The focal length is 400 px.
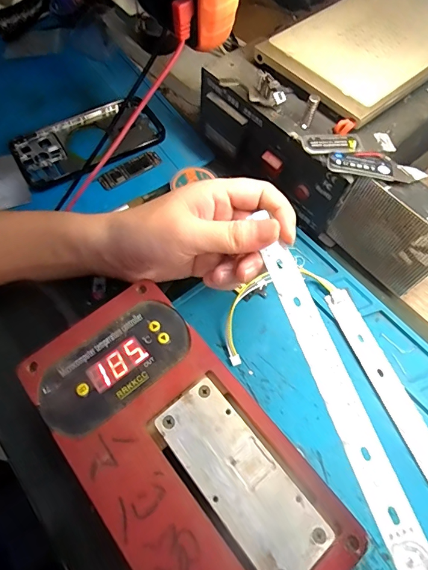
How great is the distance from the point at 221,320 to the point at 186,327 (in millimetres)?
67

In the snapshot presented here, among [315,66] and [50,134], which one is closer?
[315,66]

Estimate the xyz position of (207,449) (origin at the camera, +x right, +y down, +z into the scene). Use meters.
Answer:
(-0.004, 0.089, 0.227)

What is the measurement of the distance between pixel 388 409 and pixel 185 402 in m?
0.15

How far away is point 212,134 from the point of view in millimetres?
372

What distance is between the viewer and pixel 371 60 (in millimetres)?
312

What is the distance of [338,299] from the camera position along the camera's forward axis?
12.92 inches

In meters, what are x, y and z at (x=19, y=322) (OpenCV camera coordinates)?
(-0.146, 0.028, 0.297)

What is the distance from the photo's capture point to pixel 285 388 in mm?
305

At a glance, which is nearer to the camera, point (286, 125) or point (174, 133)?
point (286, 125)

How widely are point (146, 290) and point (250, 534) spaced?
0.15m

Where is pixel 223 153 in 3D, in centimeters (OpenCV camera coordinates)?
(0.9, -12.6, 37.2)

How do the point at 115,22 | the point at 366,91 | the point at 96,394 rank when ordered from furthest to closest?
the point at 115,22, the point at 366,91, the point at 96,394

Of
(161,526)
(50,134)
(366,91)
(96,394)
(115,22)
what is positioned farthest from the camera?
(115,22)

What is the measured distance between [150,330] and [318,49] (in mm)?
263

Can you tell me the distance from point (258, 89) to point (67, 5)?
340 millimetres

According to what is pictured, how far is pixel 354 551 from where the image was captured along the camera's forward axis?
217 mm

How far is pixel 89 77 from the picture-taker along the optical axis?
0.44 m

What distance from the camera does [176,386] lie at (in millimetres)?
244

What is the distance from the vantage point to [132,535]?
21.1 centimetres

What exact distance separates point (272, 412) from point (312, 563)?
0.10 meters

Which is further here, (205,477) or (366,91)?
(366,91)

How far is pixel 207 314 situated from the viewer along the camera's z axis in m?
0.33
